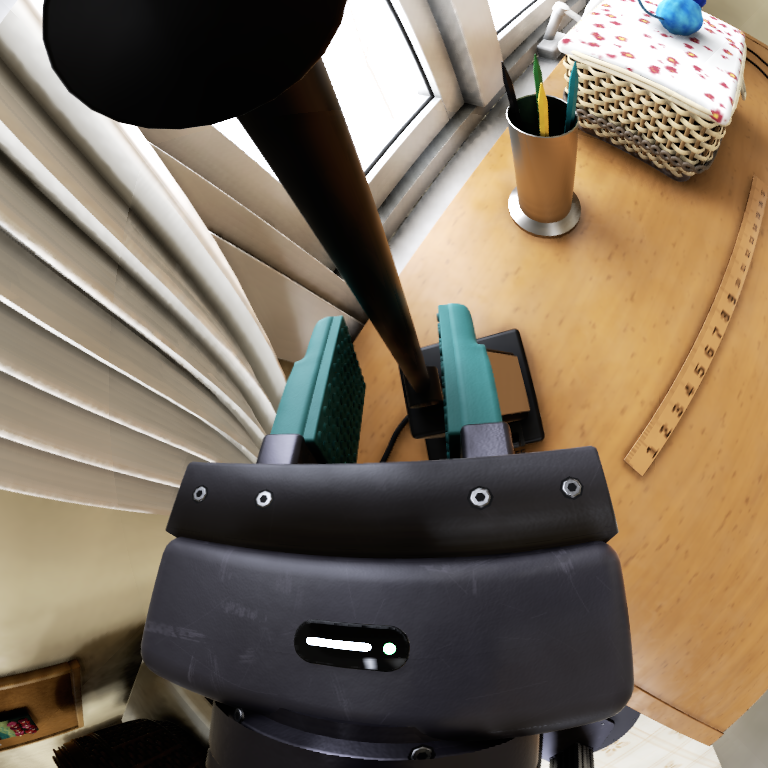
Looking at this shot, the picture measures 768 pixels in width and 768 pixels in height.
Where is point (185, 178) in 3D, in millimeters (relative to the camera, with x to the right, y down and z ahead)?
(-132, -137, 179)

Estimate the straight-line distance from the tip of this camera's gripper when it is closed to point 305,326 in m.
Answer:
0.239

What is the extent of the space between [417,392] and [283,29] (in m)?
0.213

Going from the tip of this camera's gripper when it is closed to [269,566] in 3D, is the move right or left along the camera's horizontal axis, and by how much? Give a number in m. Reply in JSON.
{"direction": "left", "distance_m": 0.026}

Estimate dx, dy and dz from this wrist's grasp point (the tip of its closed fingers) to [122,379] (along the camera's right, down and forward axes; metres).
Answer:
(-0.169, 0.010, 0.047)

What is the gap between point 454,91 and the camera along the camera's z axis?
385 millimetres

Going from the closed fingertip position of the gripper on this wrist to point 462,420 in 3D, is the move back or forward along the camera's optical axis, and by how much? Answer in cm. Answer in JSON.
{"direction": "back", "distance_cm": 5.1}

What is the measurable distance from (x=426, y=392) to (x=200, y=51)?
0.217 metres

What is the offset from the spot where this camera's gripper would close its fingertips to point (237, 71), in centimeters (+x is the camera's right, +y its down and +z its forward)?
(-1.7, -1.2, -11.3)

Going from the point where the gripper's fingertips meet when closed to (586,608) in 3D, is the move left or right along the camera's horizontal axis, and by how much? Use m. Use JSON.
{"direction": "right", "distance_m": 0.027}

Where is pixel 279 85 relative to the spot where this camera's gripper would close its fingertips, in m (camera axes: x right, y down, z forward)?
(-0.014, -0.012, -0.110)

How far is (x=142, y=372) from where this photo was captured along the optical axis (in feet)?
0.532

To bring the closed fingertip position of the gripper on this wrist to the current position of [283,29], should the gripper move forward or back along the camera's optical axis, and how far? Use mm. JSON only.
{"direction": "back", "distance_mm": 115}

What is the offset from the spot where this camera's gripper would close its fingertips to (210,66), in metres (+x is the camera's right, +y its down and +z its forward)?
(-0.019, -0.012, -0.114)

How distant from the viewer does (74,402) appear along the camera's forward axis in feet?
0.419

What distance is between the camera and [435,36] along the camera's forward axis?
0.290 metres

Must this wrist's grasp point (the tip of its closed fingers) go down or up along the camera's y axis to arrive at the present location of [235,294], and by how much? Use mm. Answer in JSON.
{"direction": "up", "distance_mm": 38}

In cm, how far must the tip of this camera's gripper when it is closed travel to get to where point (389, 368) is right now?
25.9

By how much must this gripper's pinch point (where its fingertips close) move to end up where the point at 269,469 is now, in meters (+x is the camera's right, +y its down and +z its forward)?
(-0.030, 0.032, -0.058)
